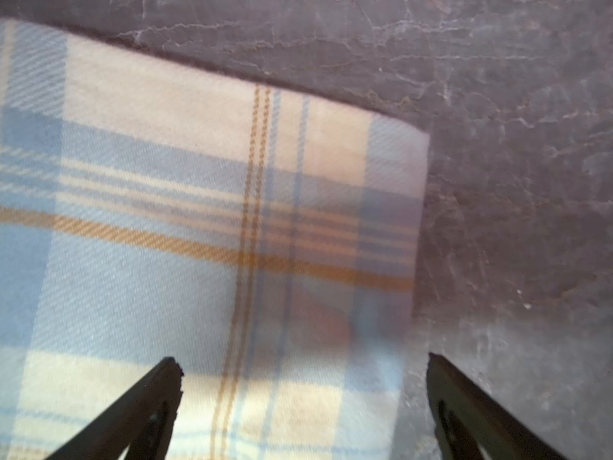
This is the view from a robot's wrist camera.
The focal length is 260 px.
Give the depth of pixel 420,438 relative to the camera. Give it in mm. 167 mm
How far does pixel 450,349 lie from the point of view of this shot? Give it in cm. 17.2 cm
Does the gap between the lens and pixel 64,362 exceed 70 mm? yes
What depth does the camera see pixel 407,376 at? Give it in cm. 16.7 cm
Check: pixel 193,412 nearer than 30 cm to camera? yes
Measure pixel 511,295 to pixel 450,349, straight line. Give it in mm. 55 mm
